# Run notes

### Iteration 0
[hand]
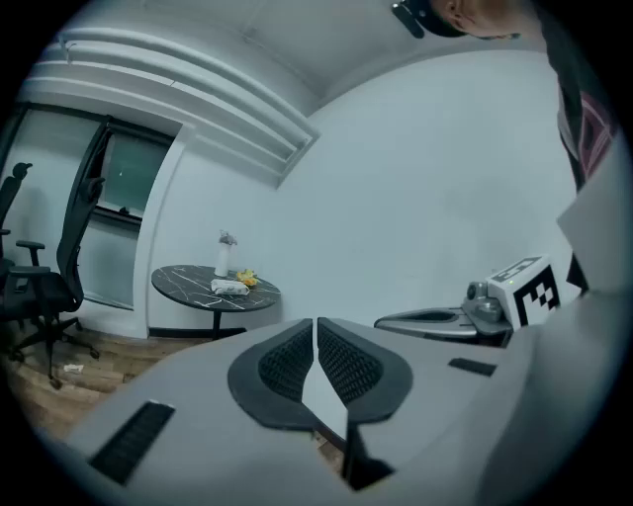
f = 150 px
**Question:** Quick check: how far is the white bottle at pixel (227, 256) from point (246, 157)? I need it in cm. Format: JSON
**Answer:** {"estimate_cm": 96.3}


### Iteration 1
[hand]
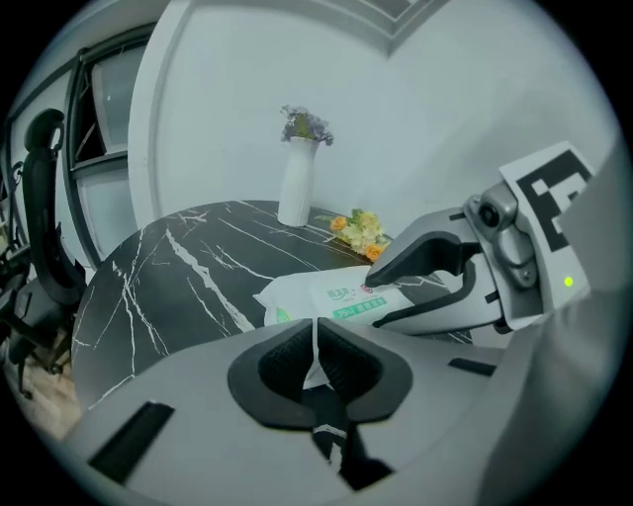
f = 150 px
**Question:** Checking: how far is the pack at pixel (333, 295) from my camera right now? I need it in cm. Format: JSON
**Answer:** {"estimate_cm": 15.9}

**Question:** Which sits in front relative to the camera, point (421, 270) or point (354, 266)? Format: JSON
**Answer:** {"estimate": "point (421, 270)"}

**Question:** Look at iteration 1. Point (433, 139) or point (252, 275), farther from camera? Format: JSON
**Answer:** {"estimate": "point (433, 139)"}

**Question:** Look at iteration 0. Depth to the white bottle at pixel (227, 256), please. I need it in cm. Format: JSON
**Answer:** {"estimate_cm": 99.4}

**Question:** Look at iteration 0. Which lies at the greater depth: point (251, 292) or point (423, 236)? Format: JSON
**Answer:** {"estimate": "point (251, 292)"}

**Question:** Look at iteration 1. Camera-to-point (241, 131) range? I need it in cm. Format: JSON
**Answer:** {"estimate_cm": 44.1}

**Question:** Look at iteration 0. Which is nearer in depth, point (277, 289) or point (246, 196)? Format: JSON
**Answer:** {"estimate": "point (277, 289)"}

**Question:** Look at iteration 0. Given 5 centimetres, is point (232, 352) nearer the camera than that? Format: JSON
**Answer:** {"estimate": false}

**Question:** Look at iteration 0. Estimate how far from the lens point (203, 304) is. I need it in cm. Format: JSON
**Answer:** {"estimate_cm": 49.5}

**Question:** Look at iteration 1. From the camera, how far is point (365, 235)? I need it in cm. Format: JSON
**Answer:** {"estimate_cm": 34.0}

